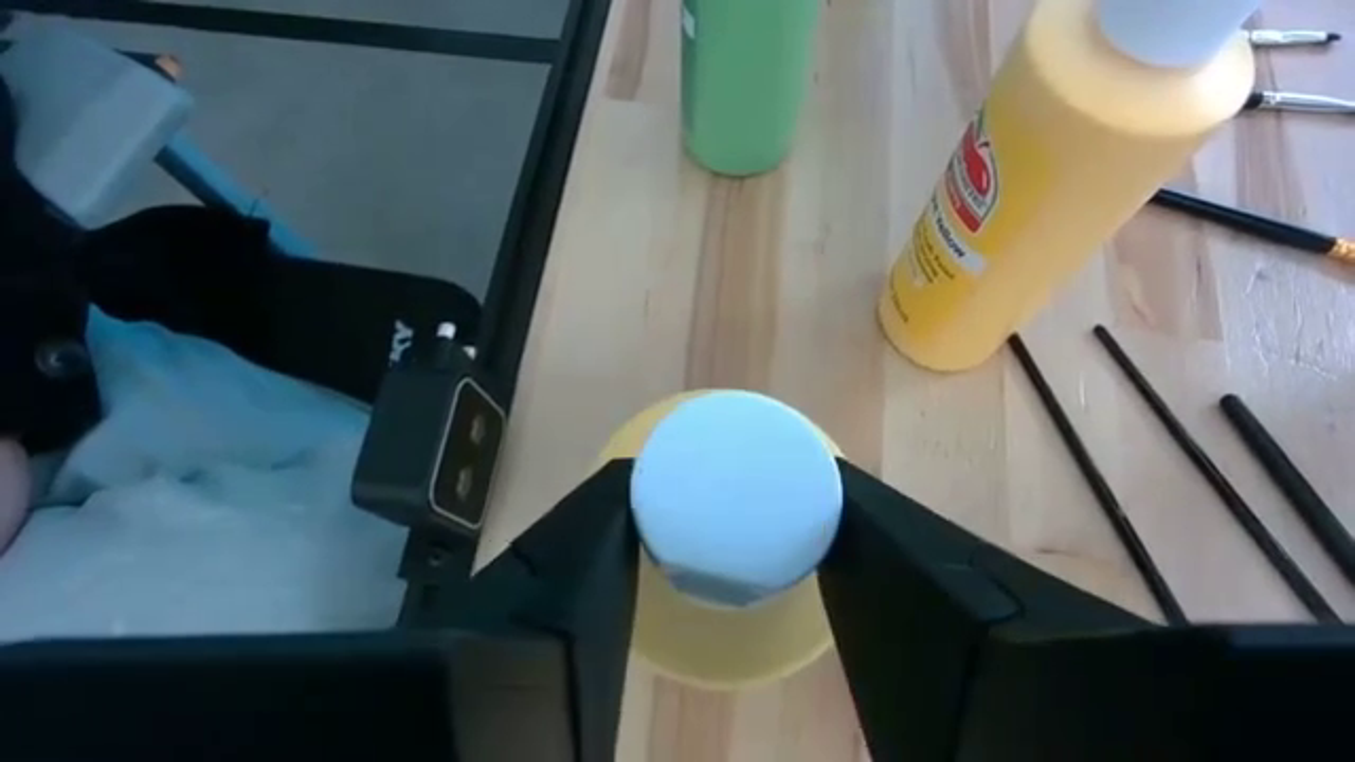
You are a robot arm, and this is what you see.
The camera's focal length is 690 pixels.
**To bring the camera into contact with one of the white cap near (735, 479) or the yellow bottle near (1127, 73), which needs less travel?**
the white cap

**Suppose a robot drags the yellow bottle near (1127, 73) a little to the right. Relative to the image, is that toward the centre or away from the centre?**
away from the centre

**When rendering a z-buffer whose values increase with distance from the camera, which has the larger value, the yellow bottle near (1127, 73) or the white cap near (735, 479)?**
the yellow bottle

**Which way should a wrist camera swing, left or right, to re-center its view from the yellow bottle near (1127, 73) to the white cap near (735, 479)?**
left

